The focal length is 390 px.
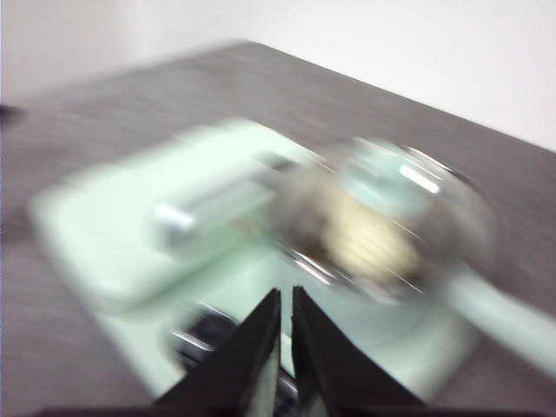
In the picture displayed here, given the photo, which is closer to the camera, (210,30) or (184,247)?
(184,247)

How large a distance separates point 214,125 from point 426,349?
0.490 m

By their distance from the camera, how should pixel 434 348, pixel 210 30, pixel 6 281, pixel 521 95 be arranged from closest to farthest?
1. pixel 434 348
2. pixel 6 281
3. pixel 521 95
4. pixel 210 30

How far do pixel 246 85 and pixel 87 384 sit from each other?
60.1 centimetres

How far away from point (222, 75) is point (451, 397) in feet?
2.316

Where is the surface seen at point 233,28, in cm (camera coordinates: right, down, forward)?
(-13.5, -46.7, 102.7)

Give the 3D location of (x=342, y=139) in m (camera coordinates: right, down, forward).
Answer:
(0.093, -0.108, 0.627)

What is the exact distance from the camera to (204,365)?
0.259ft

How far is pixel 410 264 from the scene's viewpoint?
0.282 metres

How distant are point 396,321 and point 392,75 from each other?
0.626 m

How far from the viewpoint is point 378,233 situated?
0.301m

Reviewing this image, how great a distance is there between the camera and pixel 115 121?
653mm

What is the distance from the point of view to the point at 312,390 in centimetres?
8.7

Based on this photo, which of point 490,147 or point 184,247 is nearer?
point 184,247

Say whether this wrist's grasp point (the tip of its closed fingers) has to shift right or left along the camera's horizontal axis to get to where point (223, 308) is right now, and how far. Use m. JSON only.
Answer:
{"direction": "left", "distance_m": 0.050}

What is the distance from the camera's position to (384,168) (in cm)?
24.9

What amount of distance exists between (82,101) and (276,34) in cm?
46.2

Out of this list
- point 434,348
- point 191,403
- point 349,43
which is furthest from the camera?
point 349,43

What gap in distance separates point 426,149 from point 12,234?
0.567m

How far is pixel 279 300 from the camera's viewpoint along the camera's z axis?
111 mm

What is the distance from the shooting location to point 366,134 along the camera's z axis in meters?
0.640

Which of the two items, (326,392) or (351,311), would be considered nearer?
(326,392)

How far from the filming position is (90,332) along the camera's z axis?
0.359 meters

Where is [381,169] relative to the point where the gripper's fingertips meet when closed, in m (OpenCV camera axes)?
(0.060, -0.053, 0.125)

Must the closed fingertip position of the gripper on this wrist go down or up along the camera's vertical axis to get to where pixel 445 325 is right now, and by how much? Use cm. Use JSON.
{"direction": "down", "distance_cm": 5.0}

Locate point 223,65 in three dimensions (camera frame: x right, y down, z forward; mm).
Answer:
(-133, -308, 854)

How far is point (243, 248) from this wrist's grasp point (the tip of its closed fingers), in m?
0.224
